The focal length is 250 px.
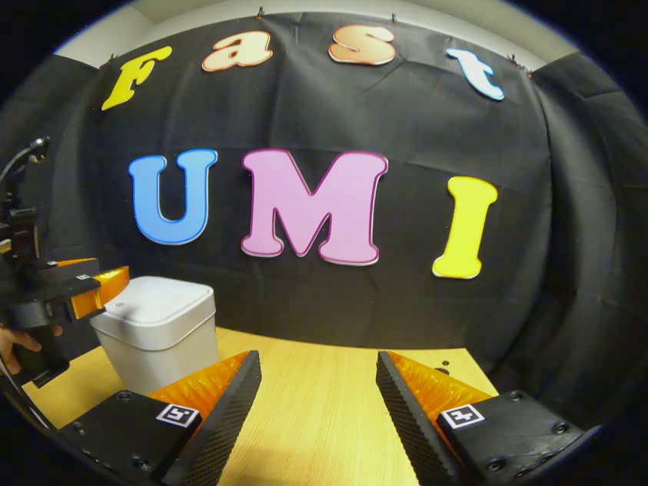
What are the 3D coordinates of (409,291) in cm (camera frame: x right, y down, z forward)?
(23.1, 14.6, 62.1)

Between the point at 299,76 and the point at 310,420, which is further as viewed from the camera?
the point at 299,76

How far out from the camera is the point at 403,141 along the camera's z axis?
537 millimetres

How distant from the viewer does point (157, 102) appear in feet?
1.70

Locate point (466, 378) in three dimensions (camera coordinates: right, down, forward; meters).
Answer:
(0.424, 0.435, 0.520)

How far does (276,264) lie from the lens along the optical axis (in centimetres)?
62.2

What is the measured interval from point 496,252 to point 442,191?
10.37 inches

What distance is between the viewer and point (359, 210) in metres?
0.57

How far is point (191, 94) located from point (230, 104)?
0.16m

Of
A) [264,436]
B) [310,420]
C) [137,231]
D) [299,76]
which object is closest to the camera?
[264,436]

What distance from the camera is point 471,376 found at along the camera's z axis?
1.729ft

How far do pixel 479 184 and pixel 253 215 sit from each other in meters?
0.60

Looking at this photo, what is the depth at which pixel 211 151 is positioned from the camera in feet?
1.84

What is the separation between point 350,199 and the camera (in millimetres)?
565

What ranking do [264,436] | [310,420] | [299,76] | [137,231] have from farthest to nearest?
[137,231], [299,76], [310,420], [264,436]

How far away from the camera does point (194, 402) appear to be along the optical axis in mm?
73

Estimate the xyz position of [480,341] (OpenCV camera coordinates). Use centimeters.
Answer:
(54.6, 36.7, 65.3)

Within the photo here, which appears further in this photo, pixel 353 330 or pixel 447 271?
pixel 353 330

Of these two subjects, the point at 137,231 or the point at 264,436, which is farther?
the point at 137,231

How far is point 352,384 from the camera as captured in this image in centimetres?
52.3

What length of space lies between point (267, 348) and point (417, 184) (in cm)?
66.1

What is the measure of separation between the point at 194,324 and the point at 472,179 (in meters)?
0.72

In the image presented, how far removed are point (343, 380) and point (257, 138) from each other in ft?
2.41
